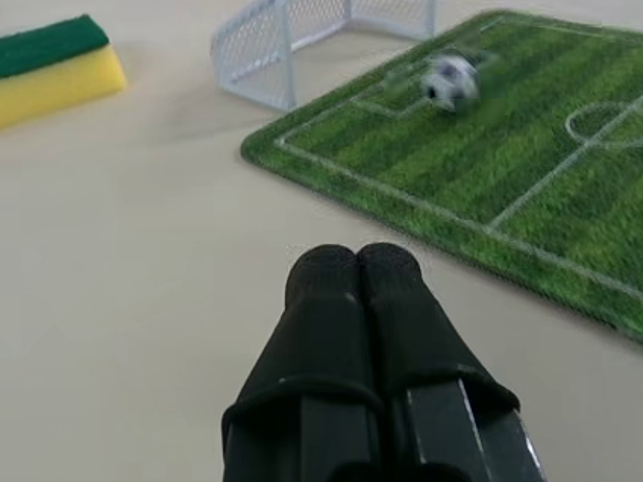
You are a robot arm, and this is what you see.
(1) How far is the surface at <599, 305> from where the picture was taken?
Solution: roughly 0.168 m
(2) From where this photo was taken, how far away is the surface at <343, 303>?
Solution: roughly 0.076 m
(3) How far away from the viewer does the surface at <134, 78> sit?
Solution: roughly 0.374 m
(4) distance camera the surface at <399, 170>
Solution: roughly 0.243 m
